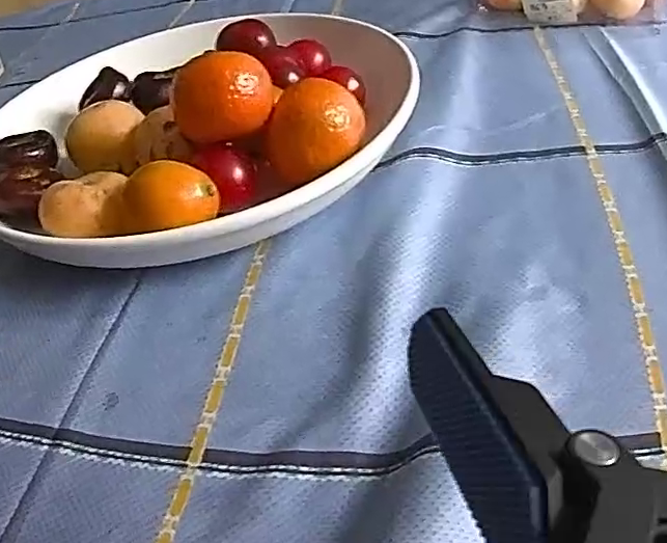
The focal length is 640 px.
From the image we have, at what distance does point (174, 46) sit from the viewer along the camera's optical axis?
412mm

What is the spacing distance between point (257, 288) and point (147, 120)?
111 mm

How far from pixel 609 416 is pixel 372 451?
0.077 meters

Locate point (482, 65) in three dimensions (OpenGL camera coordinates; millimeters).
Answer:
(98, 124, -382)

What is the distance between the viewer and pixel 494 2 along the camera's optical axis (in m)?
0.443

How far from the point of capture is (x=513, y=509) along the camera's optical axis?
8.4cm

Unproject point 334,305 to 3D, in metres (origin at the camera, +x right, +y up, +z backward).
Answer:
(0.001, -0.013, -0.246)

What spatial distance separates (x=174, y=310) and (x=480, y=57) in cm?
26.0

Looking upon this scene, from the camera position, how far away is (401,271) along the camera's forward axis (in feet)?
0.831

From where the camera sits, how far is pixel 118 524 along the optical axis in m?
0.181

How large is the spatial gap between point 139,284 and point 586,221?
0.194 m

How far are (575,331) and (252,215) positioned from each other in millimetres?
126

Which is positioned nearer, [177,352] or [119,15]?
[177,352]

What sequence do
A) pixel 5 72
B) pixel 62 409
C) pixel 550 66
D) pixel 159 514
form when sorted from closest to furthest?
pixel 159 514 < pixel 62 409 < pixel 550 66 < pixel 5 72

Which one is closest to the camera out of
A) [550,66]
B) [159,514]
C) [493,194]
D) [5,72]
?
[159,514]

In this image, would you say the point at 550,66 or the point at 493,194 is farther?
the point at 550,66

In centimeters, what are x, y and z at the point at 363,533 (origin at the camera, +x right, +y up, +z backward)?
(1.2, -7.5, -17.3)

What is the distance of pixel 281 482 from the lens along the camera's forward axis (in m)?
0.191

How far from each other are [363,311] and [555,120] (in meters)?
0.164

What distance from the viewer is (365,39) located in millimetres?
360

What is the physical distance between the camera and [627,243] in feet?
0.806

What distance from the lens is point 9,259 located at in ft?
0.950

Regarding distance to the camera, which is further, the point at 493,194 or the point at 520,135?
the point at 520,135
